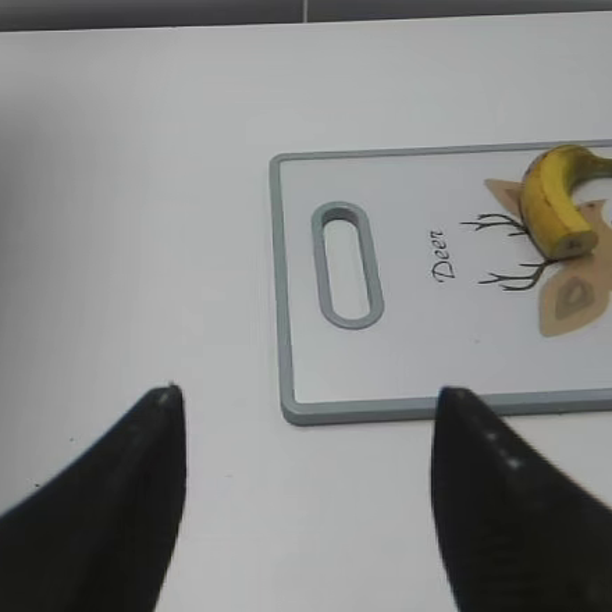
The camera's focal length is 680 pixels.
If a hand at the photo's centre reaches for the banana, does it go right or left? Format: JSON
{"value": "right"}
A vertical line starts at the photo's centre and slides sideways. To reach a side edge without ever crossing the banana, which way should it slide, left or right? Format: JSON
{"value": "left"}
